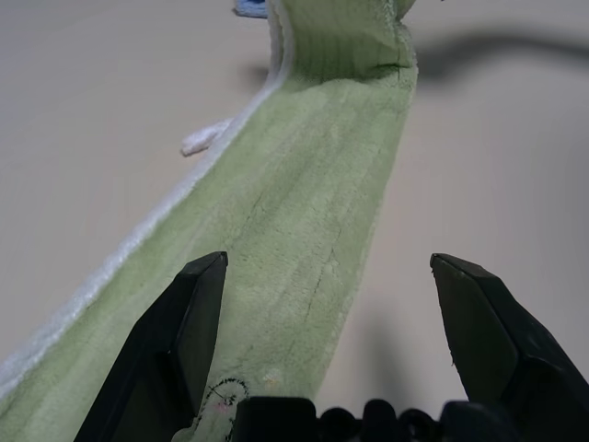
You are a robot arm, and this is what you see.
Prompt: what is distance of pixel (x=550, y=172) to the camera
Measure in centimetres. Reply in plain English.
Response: Roughly 23.3 cm from the viewpoint.

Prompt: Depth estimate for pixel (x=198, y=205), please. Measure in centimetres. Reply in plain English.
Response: 20.0 cm from the camera.

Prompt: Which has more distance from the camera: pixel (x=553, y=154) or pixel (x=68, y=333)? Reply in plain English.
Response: That's pixel (x=553, y=154).

